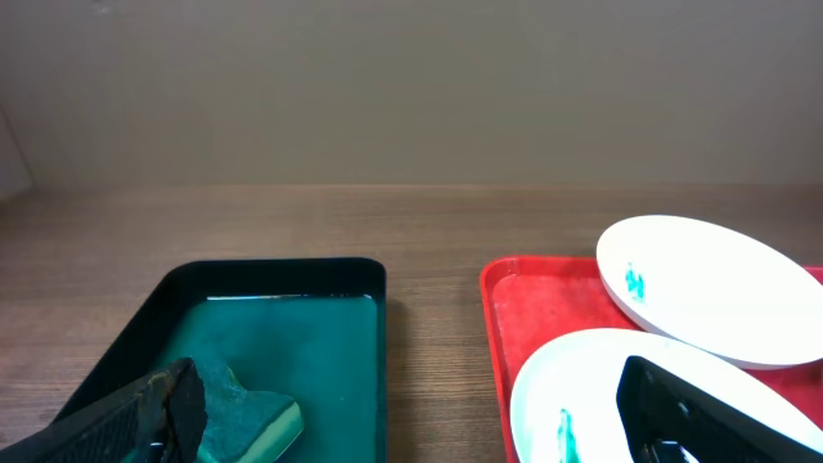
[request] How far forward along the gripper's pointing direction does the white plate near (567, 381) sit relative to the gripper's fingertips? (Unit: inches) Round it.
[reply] around 6 in
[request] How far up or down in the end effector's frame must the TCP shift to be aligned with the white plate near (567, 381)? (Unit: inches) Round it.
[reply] down by 6 in
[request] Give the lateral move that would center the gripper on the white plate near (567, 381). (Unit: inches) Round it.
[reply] right by 4 in
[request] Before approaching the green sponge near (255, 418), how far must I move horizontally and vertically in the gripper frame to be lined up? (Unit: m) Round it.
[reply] left by 0.09 m, down by 0.14 m
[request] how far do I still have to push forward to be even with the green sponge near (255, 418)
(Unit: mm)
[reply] around 101 mm
